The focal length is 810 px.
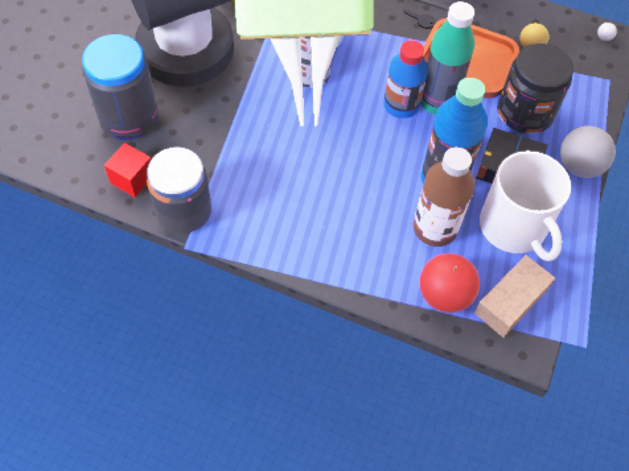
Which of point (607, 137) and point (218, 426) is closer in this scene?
point (607, 137)

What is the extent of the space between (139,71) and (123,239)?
874 mm

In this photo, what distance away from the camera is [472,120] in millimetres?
917

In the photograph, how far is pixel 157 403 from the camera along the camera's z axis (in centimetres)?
162.6

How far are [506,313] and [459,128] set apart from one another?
21.7 cm

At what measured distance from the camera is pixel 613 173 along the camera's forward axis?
1928 mm

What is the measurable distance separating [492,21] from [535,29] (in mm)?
80

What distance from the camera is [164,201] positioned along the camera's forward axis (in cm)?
93.6

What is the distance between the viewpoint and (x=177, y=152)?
3.107ft

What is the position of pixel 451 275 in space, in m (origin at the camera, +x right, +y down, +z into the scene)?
(0.154, 0.044, 0.918)

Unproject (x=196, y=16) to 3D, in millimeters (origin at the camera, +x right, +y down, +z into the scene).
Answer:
(-154, -286, 1046)

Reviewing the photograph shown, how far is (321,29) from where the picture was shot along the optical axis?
2.273 feet

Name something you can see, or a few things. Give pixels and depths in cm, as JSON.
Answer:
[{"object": "block", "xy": [128, 169], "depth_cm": 100.0}, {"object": "jar", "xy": [120, 86], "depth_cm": 97.5}, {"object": "box", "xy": [514, 296], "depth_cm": 94.1}, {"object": "ball", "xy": [587, 152], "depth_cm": 101.1}]

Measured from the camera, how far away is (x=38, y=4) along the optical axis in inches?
46.60

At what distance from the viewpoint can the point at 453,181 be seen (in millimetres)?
898

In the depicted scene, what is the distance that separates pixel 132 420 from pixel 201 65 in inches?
32.07

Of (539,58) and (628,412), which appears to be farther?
(628,412)

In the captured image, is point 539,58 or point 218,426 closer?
point 539,58
